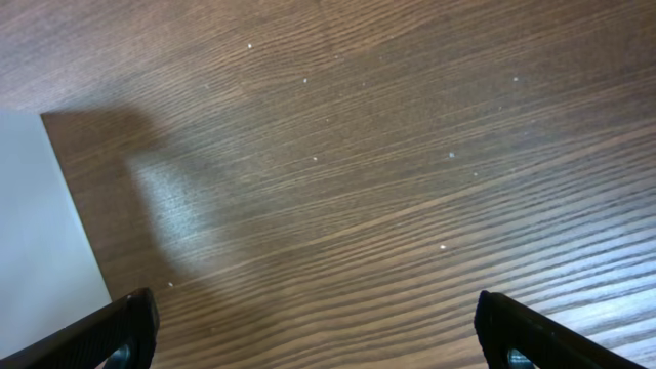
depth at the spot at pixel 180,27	26.0 centimetres
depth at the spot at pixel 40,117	28.0 centimetres
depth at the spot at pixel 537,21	22.7 centimetres
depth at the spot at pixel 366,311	25.5 centimetres
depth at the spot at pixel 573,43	22.5 centimetres
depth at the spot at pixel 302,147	25.3 centimetres
